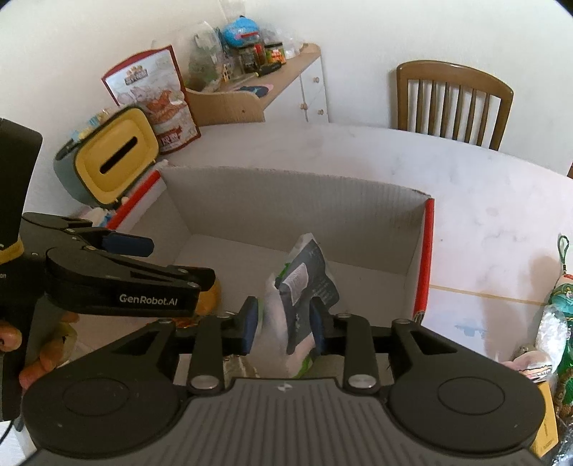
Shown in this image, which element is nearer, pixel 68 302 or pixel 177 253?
pixel 68 302

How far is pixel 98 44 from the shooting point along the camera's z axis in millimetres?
403

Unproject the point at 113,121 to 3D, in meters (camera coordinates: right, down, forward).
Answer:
(-0.297, -0.205, 0.367)

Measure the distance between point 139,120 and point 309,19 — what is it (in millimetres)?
802

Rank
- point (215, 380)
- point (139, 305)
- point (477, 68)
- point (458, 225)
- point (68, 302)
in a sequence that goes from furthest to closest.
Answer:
1. point (477, 68)
2. point (458, 225)
3. point (139, 305)
4. point (68, 302)
5. point (215, 380)

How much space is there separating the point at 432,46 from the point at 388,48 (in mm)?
178

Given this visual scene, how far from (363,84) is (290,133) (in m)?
0.692

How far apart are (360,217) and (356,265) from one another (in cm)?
6.7

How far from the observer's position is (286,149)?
441 millimetres

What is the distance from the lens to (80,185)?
1.149ft

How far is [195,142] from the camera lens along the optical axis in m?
0.530

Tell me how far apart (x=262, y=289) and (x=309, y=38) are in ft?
3.349

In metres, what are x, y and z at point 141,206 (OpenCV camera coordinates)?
(-0.151, -0.035, 0.255)

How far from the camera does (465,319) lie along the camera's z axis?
0.209 meters

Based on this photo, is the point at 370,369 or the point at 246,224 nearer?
the point at 370,369

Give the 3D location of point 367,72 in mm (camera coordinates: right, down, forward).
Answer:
(329, -659, 874)

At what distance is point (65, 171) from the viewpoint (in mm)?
344

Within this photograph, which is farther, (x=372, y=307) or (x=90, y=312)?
(x=372, y=307)

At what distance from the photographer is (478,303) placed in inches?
8.46

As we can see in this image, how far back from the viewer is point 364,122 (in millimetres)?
1056

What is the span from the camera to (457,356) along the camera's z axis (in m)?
0.058

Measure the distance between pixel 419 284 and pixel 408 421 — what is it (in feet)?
0.362

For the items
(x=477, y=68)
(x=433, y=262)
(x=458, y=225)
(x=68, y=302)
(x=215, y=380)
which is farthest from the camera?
(x=477, y=68)
